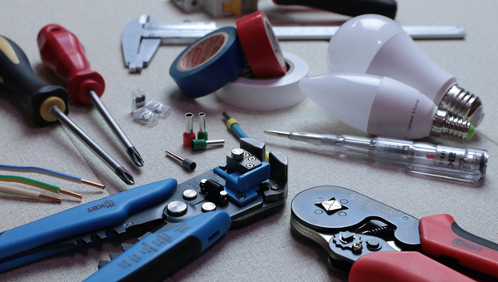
Operator: How far away from the viewer does the red handle screwdriver at [80, 76] sit? Reply in plain English.
Robot: That's 0.419m.
Operator: What's the distance from my viewpoint to the blue electrical tape roll at [208, 63]? Reply in plain English.
Robot: 0.412m, roughly.
Operator: What's the distance between the white tape roll at [267, 88] and the red handle screwdriver at [80, 76]? Reply in plain English.
Robot: ~0.109m
Operator: Estimate the physical length of the vernier caliper from the picture. Reply in plain English.
Robot: close to 0.243m
Operator: Looking at this photo, what's the depth of the white tape roll at [267, 88]? Reply in plain English.
Robot: Close to 0.418m.
